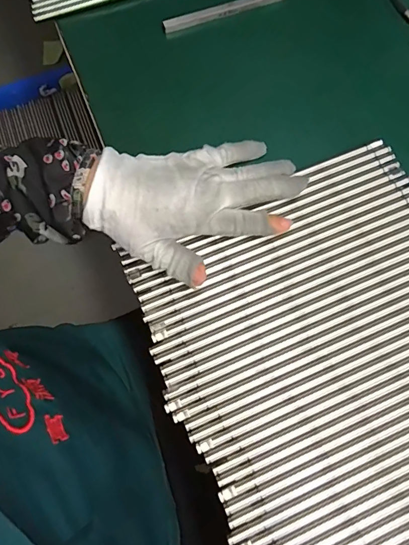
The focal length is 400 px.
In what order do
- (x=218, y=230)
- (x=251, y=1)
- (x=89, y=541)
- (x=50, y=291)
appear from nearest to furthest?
1. (x=89, y=541)
2. (x=218, y=230)
3. (x=251, y=1)
4. (x=50, y=291)

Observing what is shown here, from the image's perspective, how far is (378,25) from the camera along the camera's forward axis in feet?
1.237

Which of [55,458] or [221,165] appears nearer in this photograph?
[55,458]

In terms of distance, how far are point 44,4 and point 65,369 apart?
35.7 cm

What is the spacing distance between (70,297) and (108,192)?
72.5 centimetres

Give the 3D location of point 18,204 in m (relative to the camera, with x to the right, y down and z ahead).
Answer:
(-0.133, -0.049, 0.281)

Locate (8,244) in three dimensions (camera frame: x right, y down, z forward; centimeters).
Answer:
(-40.8, -5.9, 82.5)

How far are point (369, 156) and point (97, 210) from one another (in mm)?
233

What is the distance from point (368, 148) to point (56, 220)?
26.2cm

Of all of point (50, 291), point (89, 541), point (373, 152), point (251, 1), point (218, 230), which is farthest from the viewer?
point (50, 291)

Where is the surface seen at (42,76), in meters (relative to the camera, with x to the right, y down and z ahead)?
(-0.420, -0.510, 1.001)

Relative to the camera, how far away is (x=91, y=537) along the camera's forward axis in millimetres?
236

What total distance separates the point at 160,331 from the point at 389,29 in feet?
1.177

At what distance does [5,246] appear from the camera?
82.1cm

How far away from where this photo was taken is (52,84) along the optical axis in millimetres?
1002

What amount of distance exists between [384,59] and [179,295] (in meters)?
0.303

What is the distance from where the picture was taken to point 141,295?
307 mm

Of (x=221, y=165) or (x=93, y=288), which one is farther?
(x=93, y=288)

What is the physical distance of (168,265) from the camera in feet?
0.939

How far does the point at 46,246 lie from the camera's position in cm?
86.8

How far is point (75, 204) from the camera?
28.2 cm

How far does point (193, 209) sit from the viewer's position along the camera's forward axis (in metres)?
0.291

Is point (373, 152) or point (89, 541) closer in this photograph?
point (89, 541)
